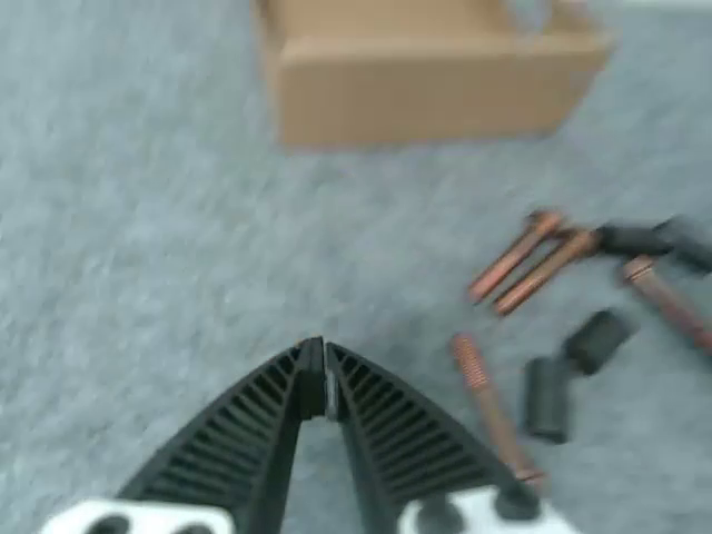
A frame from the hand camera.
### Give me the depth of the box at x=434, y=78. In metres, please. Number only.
0.269

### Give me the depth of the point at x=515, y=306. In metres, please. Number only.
0.251

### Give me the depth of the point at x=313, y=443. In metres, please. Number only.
0.209

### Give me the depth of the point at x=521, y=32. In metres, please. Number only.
0.359

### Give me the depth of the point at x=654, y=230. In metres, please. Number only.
0.277

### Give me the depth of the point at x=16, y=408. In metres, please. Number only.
0.202

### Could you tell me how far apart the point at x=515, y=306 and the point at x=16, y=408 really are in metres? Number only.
0.225

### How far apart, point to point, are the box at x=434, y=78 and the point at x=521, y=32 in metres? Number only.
0.134

